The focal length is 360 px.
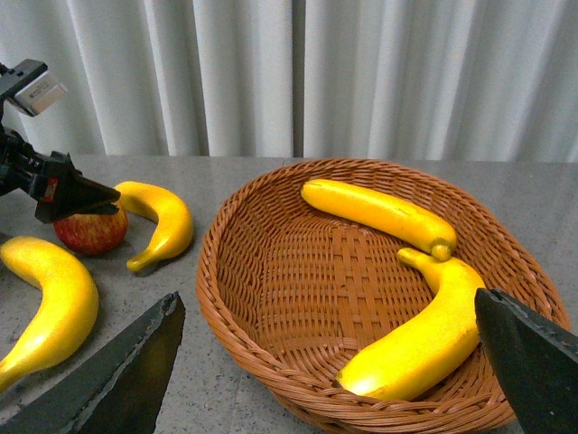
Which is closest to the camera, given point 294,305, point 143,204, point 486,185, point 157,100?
point 294,305

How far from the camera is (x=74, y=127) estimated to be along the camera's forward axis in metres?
0.675

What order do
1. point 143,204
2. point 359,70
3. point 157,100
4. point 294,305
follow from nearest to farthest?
1. point 294,305
2. point 143,204
3. point 359,70
4. point 157,100

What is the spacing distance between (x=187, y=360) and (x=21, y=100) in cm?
23.8

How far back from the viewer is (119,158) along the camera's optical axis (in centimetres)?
64.1

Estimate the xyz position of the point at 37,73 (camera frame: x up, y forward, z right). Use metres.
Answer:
(0.115, 0.278, -0.197)

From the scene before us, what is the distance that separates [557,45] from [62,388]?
72.5 centimetres

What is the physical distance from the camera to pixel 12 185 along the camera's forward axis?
299 mm

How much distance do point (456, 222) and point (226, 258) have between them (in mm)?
227

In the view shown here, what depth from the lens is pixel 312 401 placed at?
175 mm

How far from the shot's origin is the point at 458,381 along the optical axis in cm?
23.6

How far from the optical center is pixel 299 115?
2.055 feet

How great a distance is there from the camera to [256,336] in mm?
271

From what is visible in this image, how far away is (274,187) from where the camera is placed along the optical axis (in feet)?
1.333

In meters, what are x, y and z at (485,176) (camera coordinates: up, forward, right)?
(0.071, 0.566, 0.310)

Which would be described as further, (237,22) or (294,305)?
(237,22)

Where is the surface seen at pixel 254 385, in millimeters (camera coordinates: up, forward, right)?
(-116, 253, -25)

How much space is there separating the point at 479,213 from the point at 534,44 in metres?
0.388

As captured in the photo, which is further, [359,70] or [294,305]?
[359,70]

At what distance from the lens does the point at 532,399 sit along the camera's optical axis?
79 mm

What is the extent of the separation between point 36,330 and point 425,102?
2.056 ft

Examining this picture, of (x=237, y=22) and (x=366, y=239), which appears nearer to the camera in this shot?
(x=366, y=239)

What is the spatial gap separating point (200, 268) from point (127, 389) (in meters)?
0.203
